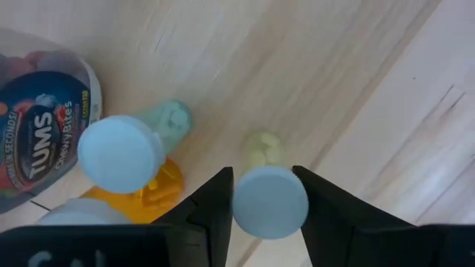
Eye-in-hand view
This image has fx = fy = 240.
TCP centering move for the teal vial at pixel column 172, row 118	left: 0.045 m / up: 0.022 m
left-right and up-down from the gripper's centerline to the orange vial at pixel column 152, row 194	left: 0.061 m / down: 0.025 m
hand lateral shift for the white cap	right: 0.001 m
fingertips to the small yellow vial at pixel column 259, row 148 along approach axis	0.029 m
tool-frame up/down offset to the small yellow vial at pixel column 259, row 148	up: 0.002 m
